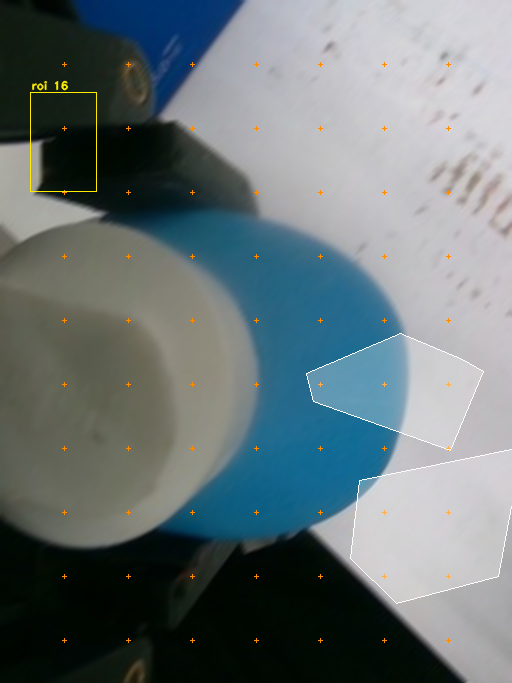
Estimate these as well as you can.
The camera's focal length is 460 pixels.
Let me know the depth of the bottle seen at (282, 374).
About 3.0 in
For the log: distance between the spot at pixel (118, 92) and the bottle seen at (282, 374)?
About 2.0 in
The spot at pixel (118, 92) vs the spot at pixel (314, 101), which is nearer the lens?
The spot at pixel (118, 92)
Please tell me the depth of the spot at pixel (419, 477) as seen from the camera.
About 12.1 in
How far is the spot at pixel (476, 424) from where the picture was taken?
About 11.7 in
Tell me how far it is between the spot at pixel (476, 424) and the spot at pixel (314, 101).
About 9.5 in
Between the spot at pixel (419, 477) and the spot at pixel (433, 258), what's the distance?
About 5.6 in
